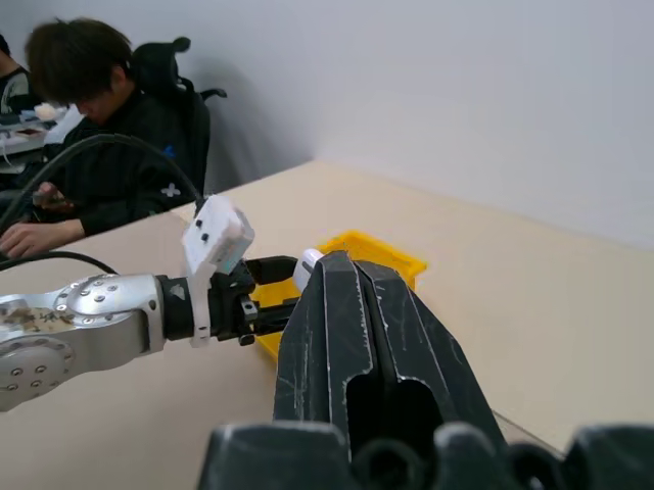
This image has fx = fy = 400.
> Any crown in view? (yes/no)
No
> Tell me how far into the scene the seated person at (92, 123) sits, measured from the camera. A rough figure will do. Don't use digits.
One hundred one centimetres
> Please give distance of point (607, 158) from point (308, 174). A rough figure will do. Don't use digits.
Fifty-nine centimetres
